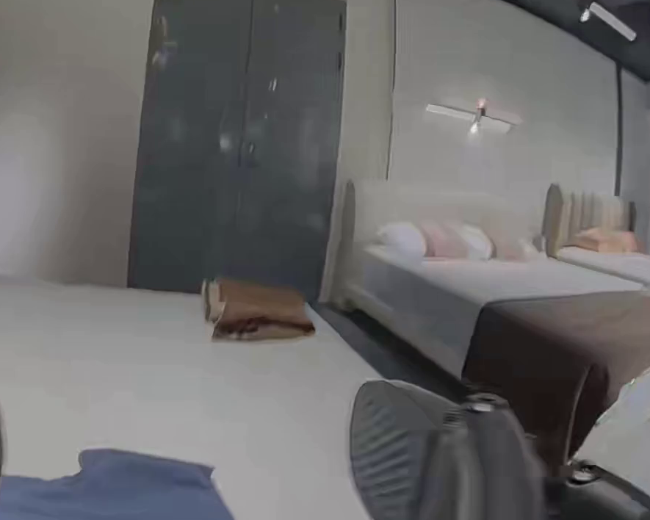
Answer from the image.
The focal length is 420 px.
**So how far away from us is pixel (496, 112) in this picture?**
It's about 360.2 cm away.

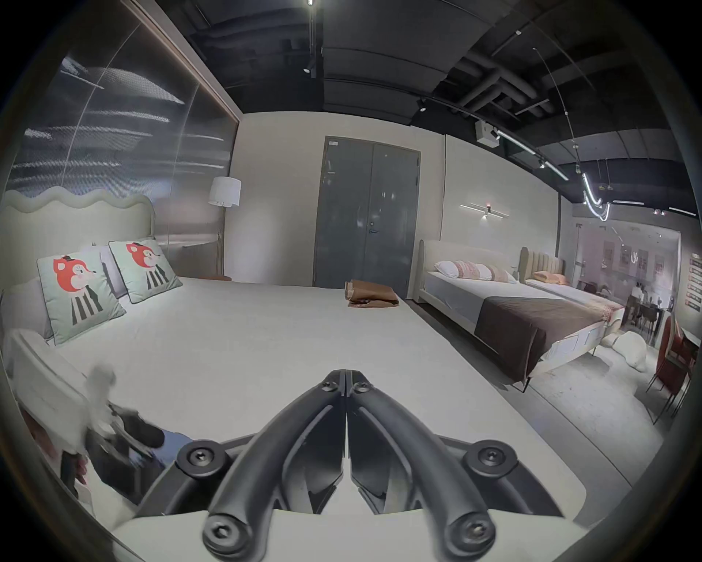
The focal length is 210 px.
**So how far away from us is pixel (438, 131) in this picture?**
It's about 266.8 cm away.

